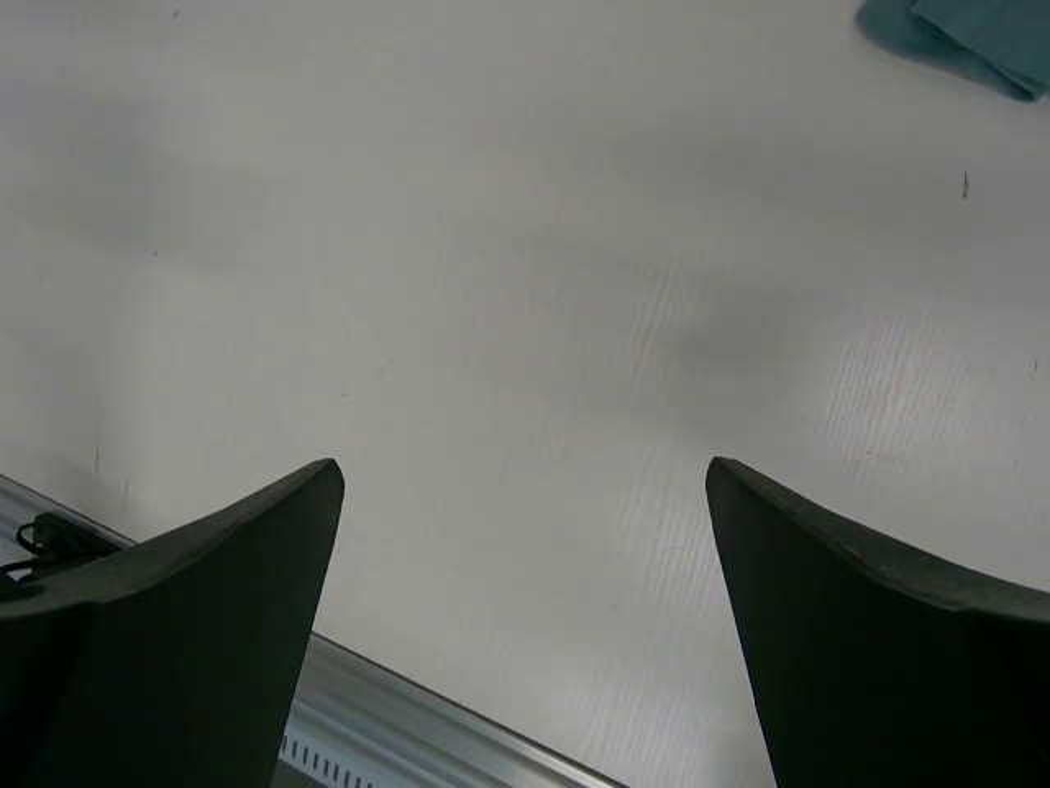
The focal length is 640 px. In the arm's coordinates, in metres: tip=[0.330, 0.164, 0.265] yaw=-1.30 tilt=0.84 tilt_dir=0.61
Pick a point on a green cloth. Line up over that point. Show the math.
Green cloth: pixel (993, 41)
Going straight down, the gripper lands at: (673, 389)
Gap right in the image ≈ 0.149 m
Gap up in the image ≈ 0.171 m
Image right, in the arm's axes = (cos(yaw), sin(yaw)) = (cos(-1.30), sin(-1.30)) = (0.267, -0.964)
Image up, in the arm's axes = (-sin(yaw), cos(yaw)) = (0.964, 0.267)
Move = gap right * image right + gap up * image up = 0.149 * (0.267, -0.964) + 0.171 * (0.964, 0.267) = (0.205, -0.098) m
Goal = tip + move = (0.330, 0.164) + (0.205, -0.098) = (0.535, 0.066) m
Length of the move = sqrt(0.205^2 + (-0.098)^2) = 0.227 m
Lined up to begin with (within 0.02 m)? 0.227 >= 0.02, so no
